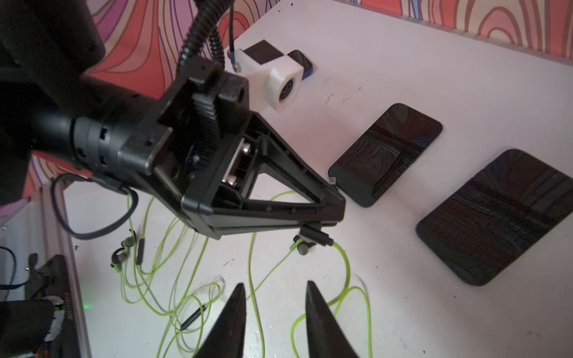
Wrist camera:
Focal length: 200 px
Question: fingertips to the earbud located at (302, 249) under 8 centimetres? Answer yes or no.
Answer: No

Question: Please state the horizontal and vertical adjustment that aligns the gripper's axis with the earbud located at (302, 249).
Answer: 2.9 centimetres right; 9.2 centimetres down

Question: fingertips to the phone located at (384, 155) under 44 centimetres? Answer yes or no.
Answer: Yes

